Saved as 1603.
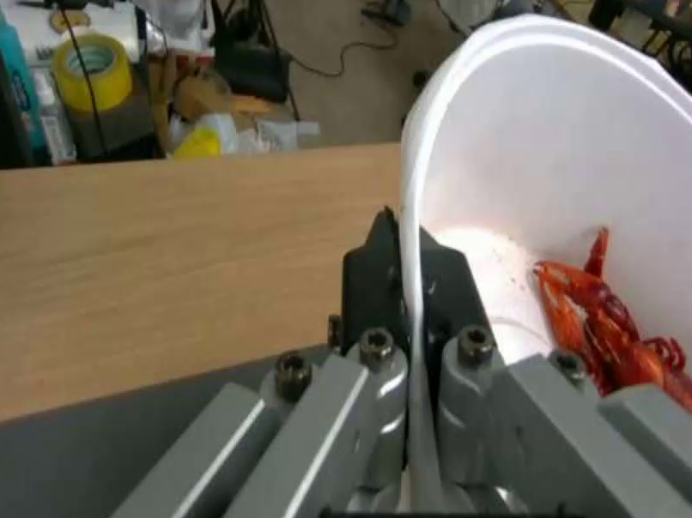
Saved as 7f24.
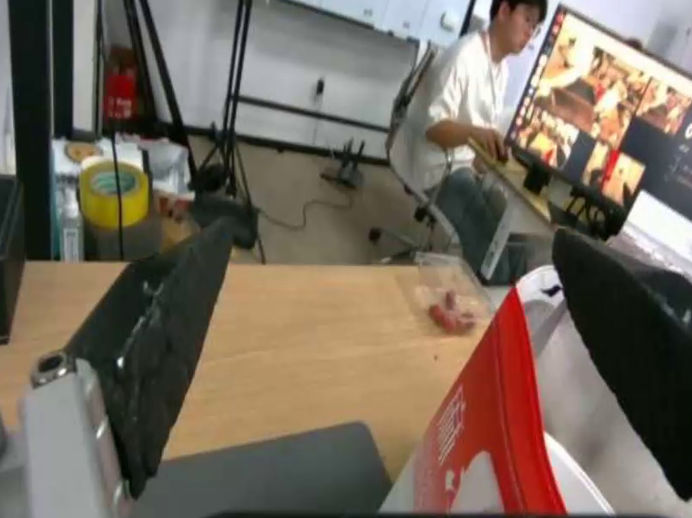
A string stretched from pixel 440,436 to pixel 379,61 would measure 299 cm.
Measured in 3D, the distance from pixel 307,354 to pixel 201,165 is 192 cm.
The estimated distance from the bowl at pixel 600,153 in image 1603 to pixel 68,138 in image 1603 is 87 cm.
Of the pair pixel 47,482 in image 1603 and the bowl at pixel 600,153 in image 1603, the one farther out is pixel 47,482 in image 1603.
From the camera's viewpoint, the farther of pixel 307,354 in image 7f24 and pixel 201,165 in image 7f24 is pixel 201,165 in image 7f24.
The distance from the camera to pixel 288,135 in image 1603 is 187 cm.
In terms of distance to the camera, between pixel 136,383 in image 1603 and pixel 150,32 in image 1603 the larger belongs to pixel 150,32 in image 1603.
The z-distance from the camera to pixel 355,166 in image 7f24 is 321 cm.
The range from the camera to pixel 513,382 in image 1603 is 8 cm.
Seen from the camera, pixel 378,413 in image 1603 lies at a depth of 9 cm.
